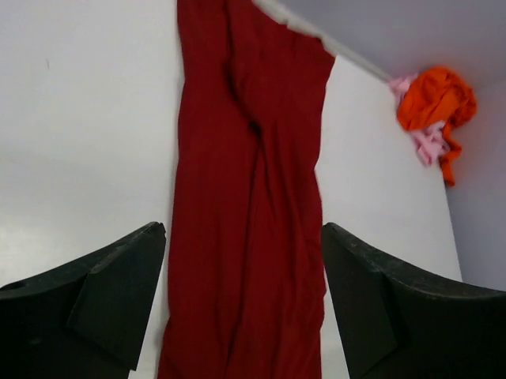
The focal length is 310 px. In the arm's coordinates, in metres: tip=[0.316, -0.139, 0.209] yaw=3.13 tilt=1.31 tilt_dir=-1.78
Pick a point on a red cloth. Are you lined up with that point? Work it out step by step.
Red cloth: pixel (247, 283)
Where the gripper would land if lowered straight down: (135, 267)
Offset right in the image ≈ 0.127 m
Offset up in the image ≈ -0.010 m
Image right, in the arm's axes = (cos(yaw), sin(yaw)) = (cos(3.13), sin(3.13)) = (-1.000, 0.012)
Image up, in the arm's axes = (-sin(yaw), cos(yaw)) = (-0.012, -1.000)
Move = offset right × image right + offset up × image up = 0.127 × (-1.000, 0.012) + (-0.010) × (-0.012, -1.000) = (-0.127, 0.012) m
Target = tip + move = (0.316, -0.139) + (-0.127, 0.012) = (0.189, -0.127) m
Distance to move = √((-0.127)² + 0.012²) = 0.128 m
Lined up (within 0.02 m)? 0.128 ≥ 0.02, so no
